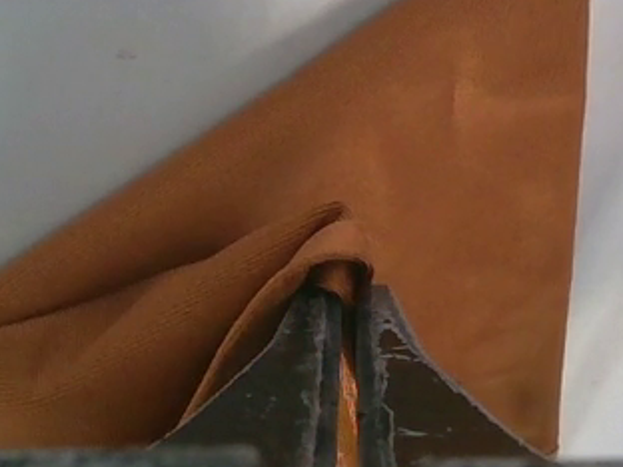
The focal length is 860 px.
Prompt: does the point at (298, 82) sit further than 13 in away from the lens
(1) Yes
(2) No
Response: 2

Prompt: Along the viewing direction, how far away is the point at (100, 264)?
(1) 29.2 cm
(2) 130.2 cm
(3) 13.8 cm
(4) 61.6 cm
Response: 3

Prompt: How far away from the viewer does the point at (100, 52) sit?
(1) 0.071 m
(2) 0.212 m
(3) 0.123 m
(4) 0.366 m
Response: 3

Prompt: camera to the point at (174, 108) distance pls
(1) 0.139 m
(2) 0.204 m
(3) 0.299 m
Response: 1

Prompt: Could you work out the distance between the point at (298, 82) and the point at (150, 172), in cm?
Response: 3.1 cm.

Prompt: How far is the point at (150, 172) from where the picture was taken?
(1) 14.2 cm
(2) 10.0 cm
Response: 1

